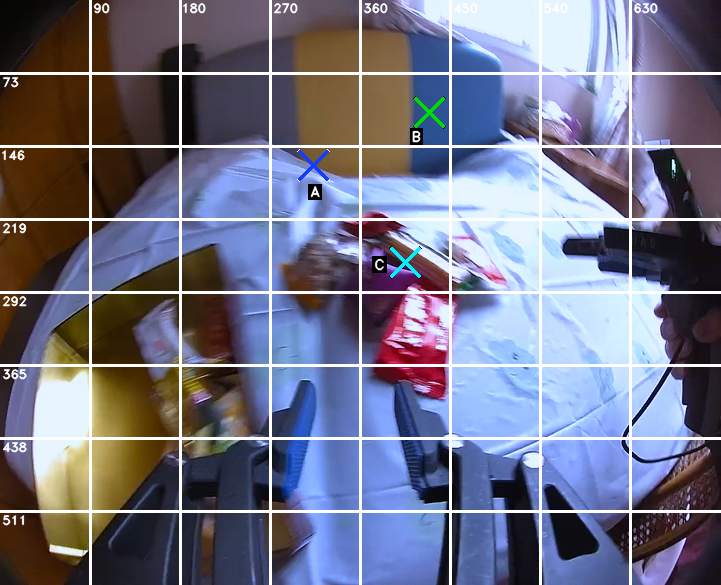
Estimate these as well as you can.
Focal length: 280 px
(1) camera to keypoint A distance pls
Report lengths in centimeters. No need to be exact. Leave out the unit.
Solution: 84
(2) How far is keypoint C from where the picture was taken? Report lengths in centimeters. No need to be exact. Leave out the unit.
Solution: 27
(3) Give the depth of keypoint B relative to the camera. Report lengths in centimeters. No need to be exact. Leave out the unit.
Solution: 72
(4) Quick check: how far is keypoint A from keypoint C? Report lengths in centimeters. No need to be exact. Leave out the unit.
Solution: 75
